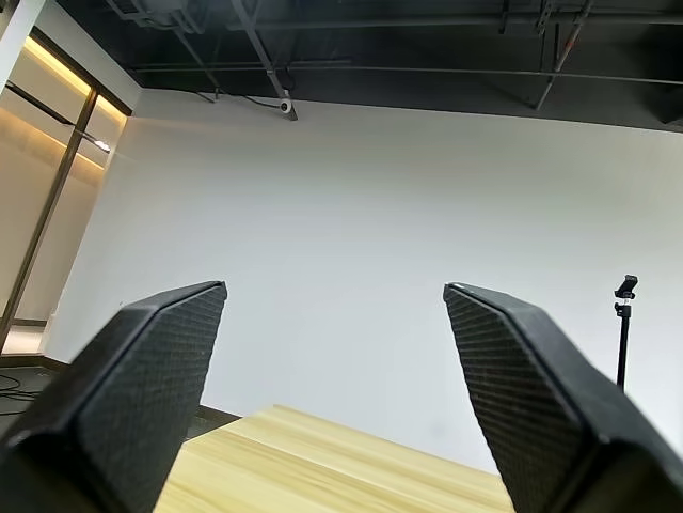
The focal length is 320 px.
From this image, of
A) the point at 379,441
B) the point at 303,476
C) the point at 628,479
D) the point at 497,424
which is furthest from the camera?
the point at 379,441

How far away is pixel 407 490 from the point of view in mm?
589

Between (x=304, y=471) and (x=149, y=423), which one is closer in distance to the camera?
(x=149, y=423)

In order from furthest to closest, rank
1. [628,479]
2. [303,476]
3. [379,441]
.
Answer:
[379,441] > [303,476] > [628,479]

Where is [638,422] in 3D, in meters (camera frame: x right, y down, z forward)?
(0.043, 0.022, 0.047)

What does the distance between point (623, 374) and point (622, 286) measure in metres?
0.234

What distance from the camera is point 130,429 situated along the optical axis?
5.6 cm

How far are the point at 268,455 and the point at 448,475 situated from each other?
391 millimetres

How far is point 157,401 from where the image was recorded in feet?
0.210

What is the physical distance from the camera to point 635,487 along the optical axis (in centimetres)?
4.3

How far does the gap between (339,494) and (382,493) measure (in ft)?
0.274

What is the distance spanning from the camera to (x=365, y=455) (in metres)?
0.703

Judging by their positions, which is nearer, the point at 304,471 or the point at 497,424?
the point at 497,424

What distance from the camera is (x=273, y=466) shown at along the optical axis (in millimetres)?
563

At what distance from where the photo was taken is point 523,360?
0.062 metres

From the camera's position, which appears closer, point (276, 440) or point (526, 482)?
point (526, 482)

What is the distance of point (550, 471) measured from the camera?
5.5 cm

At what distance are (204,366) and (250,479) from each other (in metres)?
0.524

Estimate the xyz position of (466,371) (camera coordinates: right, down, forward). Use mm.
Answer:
(33, 26, 86)

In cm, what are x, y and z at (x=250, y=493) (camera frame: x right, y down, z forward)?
(-13.5, 31.7, 46.7)

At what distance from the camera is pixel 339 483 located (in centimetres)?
55.7

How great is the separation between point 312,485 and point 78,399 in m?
0.582

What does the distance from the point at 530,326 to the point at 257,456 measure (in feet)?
2.107
